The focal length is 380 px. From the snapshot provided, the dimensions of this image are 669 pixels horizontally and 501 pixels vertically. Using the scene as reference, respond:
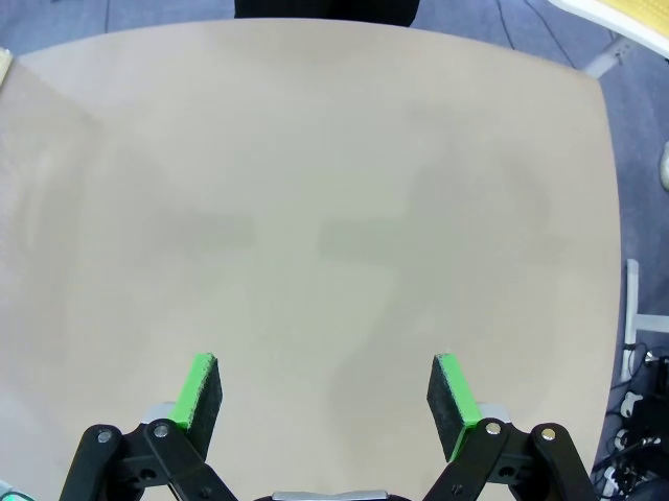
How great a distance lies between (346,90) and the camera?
34.8 centimetres

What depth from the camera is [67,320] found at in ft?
1.073

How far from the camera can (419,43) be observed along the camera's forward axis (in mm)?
354

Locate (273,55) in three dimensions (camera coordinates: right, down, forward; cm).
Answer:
(-6.4, -21.0, 35.1)

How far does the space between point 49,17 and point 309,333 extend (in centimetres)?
207.4

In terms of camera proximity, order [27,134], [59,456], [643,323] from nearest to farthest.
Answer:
[59,456] < [27,134] < [643,323]

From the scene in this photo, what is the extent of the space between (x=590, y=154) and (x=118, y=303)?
520 millimetres

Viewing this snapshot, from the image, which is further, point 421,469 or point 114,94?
point 114,94

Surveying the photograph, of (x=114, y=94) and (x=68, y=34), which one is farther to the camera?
(x=68, y=34)

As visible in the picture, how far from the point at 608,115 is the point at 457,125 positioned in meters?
1.567

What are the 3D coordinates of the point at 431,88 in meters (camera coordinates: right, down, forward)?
(0.097, -0.172, 0.349)

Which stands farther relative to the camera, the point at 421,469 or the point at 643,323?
the point at 643,323

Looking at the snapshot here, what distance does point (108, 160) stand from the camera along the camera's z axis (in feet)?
1.118

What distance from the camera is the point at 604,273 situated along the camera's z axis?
336mm

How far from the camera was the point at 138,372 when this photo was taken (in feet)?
1.064

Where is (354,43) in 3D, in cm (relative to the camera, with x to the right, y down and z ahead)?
(2.1, -22.5, 35.3)

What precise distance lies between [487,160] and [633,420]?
149.0cm

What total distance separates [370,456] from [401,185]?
25.4cm

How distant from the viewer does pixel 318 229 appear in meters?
0.336

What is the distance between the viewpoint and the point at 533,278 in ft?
1.098

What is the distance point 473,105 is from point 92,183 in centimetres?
40.2

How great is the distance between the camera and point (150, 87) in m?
0.348

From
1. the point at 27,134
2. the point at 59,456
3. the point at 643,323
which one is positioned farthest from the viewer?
the point at 643,323
